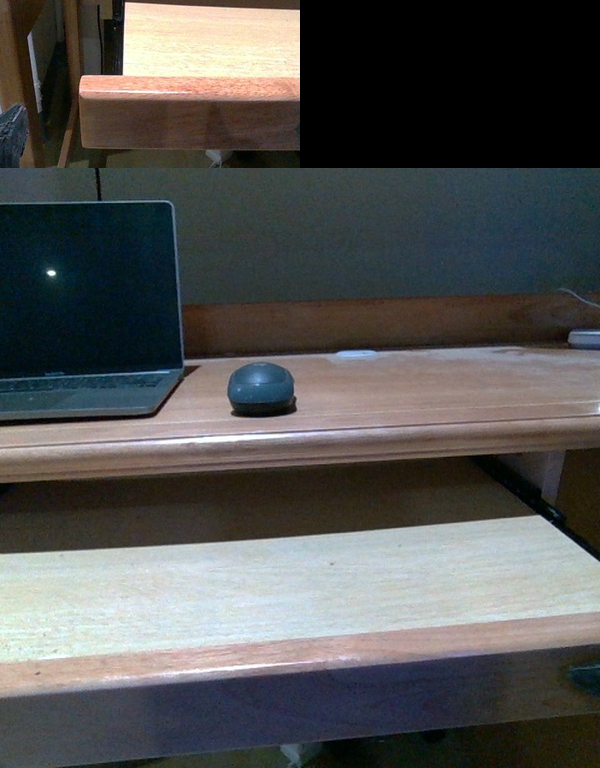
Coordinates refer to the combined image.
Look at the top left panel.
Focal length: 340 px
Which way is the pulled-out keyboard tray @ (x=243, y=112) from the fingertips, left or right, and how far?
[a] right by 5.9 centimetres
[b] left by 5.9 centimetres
[a] right by 5.9 centimetres
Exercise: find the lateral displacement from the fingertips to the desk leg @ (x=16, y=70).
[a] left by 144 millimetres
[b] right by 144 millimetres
[a] left by 144 millimetres
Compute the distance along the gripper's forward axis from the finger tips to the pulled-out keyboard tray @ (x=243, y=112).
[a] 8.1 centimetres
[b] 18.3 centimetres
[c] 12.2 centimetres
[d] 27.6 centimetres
[a] 8.1 centimetres
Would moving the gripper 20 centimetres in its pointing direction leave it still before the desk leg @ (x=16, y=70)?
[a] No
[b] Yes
[b] Yes
